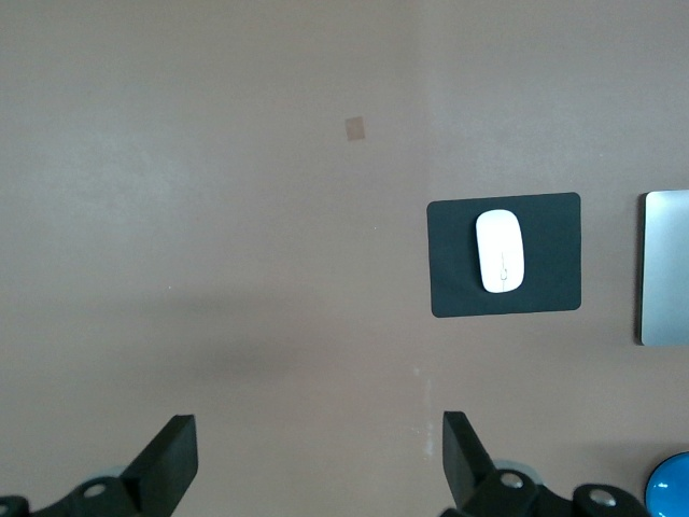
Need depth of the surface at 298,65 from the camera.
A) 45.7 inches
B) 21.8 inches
B

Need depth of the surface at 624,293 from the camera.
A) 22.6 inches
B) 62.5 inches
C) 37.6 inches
A

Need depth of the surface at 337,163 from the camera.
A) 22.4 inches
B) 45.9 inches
A

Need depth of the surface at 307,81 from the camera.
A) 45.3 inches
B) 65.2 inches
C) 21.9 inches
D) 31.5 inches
C

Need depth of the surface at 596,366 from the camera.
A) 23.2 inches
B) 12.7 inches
A

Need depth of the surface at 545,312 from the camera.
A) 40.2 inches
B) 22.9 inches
B

